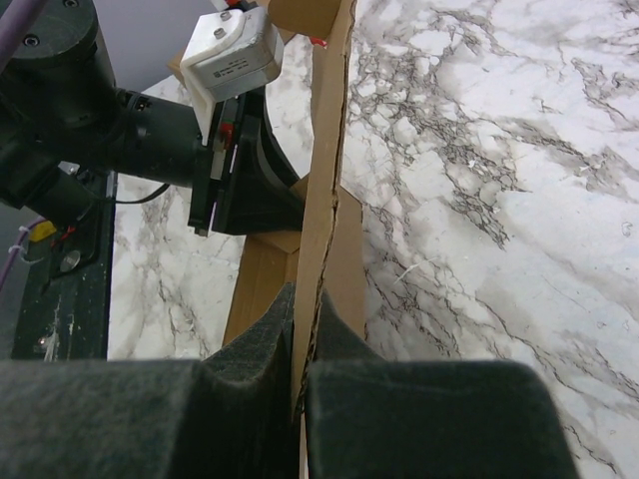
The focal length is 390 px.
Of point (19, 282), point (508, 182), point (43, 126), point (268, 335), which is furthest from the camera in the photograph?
point (19, 282)

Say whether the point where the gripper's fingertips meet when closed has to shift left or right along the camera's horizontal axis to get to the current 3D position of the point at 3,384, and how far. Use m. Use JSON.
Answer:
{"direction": "left", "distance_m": 0.020}

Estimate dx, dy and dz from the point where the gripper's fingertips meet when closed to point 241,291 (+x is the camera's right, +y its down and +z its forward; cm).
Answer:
(-5.6, 2.1, 15.9)

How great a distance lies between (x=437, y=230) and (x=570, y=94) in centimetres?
18.1

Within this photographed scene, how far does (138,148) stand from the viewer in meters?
0.247

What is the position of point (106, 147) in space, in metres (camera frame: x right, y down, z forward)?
(-0.134, -0.059, 0.242)

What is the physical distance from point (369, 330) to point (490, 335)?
87mm

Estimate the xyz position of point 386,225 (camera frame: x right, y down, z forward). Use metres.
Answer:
(0.058, -0.015, 0.351)

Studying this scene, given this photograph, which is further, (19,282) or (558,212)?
(19,282)

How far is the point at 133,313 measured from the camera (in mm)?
407

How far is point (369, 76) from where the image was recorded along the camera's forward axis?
0.470 m

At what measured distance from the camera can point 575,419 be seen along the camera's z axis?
231 millimetres

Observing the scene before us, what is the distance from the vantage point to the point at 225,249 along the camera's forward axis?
406 millimetres

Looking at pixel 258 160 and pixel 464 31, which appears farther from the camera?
pixel 464 31

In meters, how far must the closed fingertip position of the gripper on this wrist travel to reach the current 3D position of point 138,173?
0.170

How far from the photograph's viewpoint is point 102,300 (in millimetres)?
436

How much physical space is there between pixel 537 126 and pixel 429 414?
0.385m

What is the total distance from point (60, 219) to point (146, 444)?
570 mm

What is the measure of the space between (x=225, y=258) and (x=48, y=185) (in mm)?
257

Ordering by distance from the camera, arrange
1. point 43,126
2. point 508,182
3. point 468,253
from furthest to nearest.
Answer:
point 508,182 > point 468,253 > point 43,126

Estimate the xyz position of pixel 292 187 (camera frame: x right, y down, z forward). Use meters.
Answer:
(-0.023, -0.043, 0.314)

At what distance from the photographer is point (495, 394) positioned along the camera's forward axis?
3.2 cm

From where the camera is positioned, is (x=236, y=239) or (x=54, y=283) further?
(x=54, y=283)

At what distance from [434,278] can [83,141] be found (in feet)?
0.854

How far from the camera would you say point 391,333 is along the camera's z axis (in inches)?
11.75

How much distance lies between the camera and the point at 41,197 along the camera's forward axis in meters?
0.468

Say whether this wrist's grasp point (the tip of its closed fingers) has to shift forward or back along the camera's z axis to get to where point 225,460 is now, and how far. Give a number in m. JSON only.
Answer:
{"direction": "back", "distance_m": 0.108}
